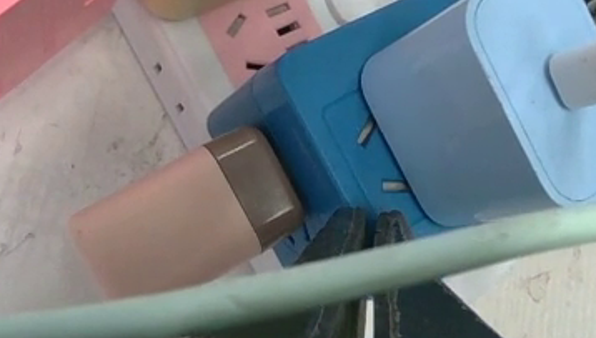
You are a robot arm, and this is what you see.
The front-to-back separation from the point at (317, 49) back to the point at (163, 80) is 7.2cm.
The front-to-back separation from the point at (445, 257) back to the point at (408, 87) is 3.9cm.
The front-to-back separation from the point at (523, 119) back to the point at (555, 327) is 15.5cm.
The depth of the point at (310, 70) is 14.6cm.
